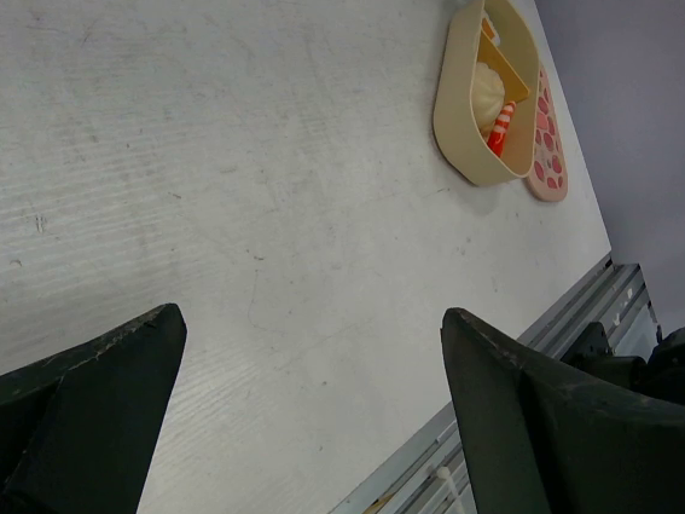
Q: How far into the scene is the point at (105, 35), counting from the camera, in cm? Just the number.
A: 23.6
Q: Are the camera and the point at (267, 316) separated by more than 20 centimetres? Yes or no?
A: Yes
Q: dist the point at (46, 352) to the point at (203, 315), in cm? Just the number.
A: 7.4
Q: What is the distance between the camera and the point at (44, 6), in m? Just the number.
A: 0.219
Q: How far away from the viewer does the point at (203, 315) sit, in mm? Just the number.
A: 246
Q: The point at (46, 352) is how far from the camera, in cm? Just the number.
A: 19.5
